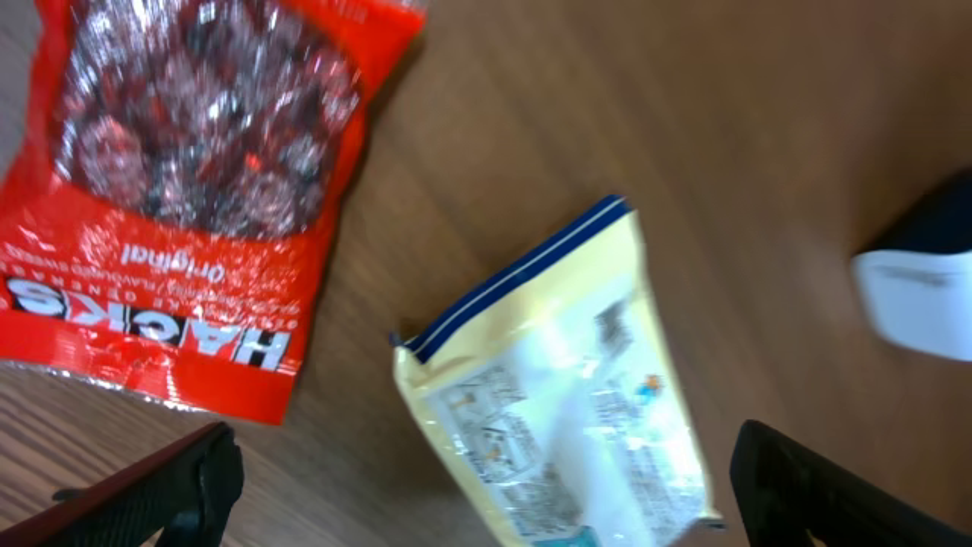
If we only count the gripper's forward direction, how far is the red candy bag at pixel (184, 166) from the fingertips? Tell me briefly.
Answer:
Something like 0.080 meters.
What is the up/down distance the TCP must travel in the tool frame to align with the red candy bag? Tell me briefly.
Answer:
Offset is 0.036 meters up.
In this image, how far are the gripper's fingertips from the small teal pack? Tell me briefly.
Answer:
Roughly 0.126 meters.
